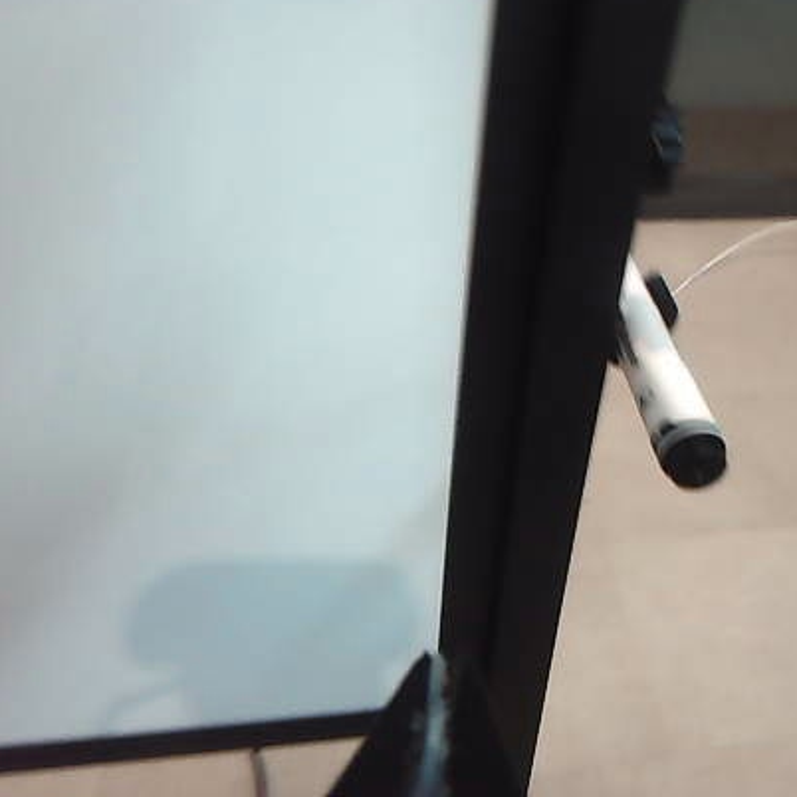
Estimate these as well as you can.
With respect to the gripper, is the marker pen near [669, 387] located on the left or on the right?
Right
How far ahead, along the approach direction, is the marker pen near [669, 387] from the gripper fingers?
~11 cm
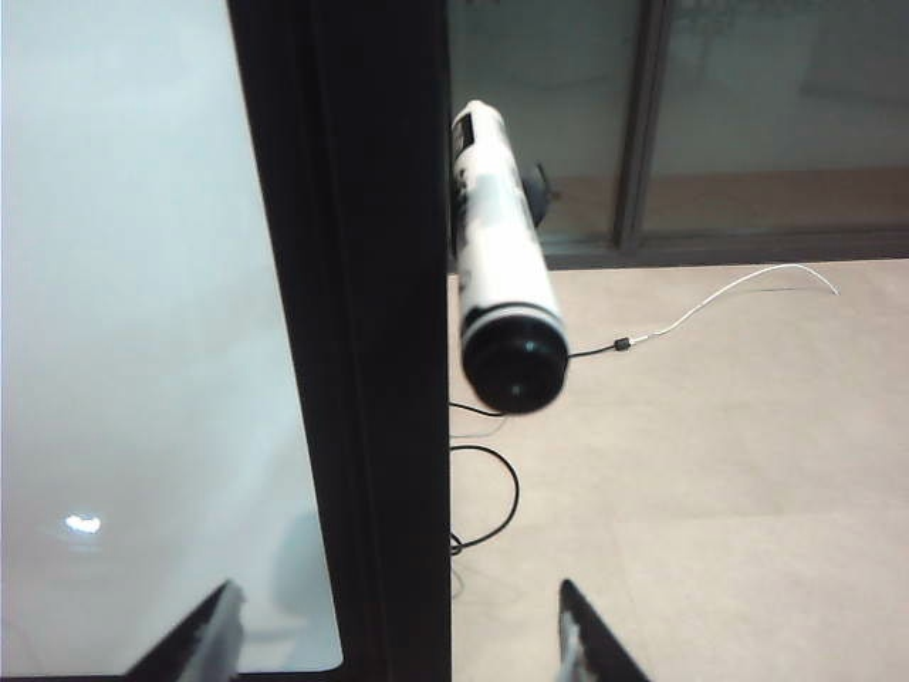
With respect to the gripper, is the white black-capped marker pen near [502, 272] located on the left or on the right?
Right
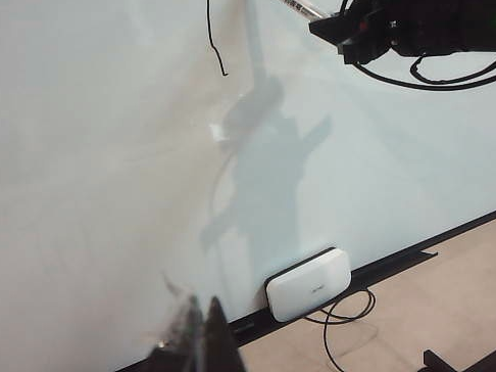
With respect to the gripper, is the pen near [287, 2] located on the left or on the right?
Right
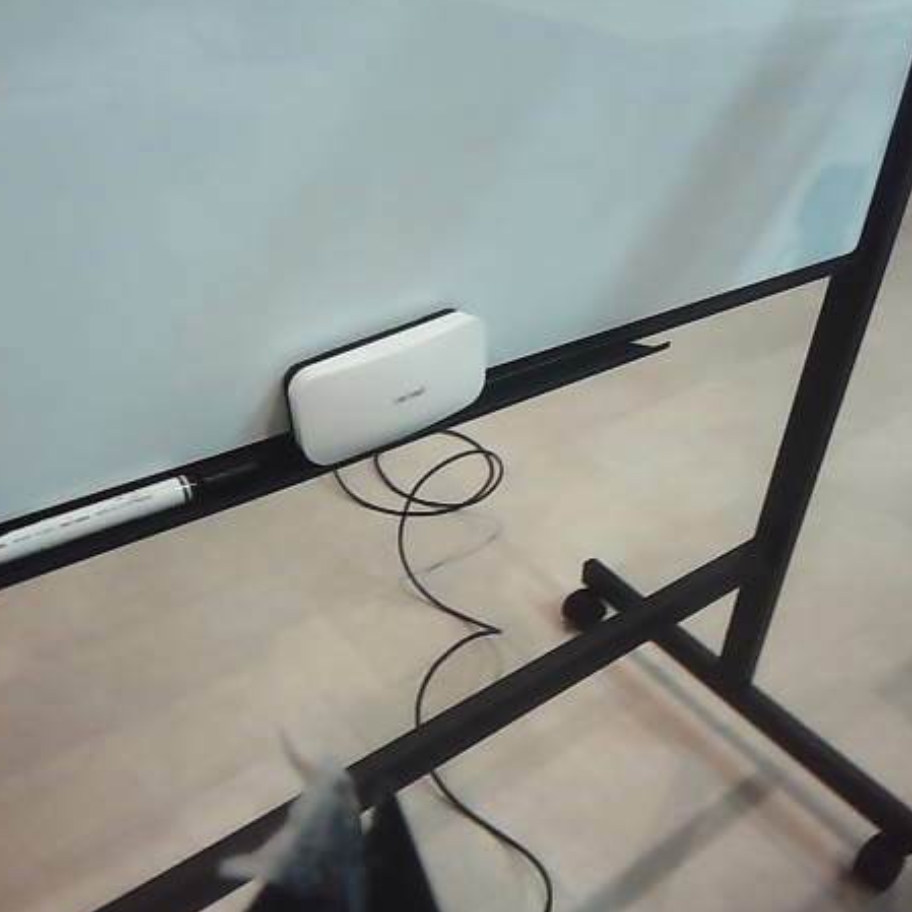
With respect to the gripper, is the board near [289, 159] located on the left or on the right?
Left
